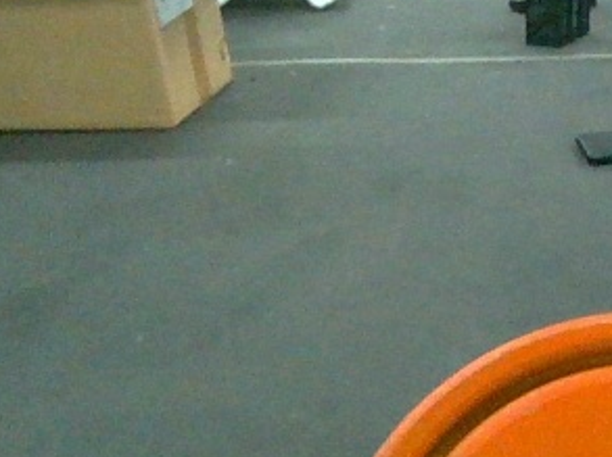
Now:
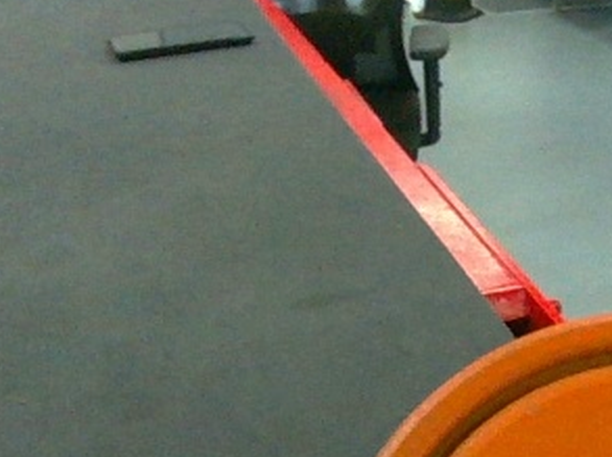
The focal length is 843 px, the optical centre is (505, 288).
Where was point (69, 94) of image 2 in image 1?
[551, 200]
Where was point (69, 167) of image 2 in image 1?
[574, 301]
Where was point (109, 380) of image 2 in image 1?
out of view
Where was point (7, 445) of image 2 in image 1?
out of view
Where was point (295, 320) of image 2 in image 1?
out of view
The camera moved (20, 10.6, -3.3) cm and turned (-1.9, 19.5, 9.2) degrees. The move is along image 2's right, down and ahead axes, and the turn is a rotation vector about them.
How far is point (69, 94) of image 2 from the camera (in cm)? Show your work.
In image 1: (551, 200)
Lens distortion: small
With the camera's turn undone = (551, 200) rotated by (1.9, -19.5, -9.2) degrees = (240, 184)
Parallax in x = 240 − 69 = 171 px
Pixels from centre = 240 − 505 = -265 px
Depth = (focal length × move right − pixels from centre × move ahead) / parallax = (843 × 20 − (-265) × (-3.3)) / 171 = (16860 − 874.5) / 171 = 15985.5 / 171 = 93.5 cm
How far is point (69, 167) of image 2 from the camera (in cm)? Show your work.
In image 1: (574, 301)
Lens distortion: small
With the camera's turn undone = (574, 301) rotated by (1.9, -19.5, -9.2) degrees = (282, 285)
Parallax in x = 282 − 69 = 213 px
Pixels from centre = 282 − 505 = -223 px
Depth = (focal length × move right − pixels from centre × move ahead) / parallax = (843 × 20 − (-223) × (-3.3)) / 213 = (16860 − 735.9) / 213 = 16124.1 / 213 = 75.7 cm
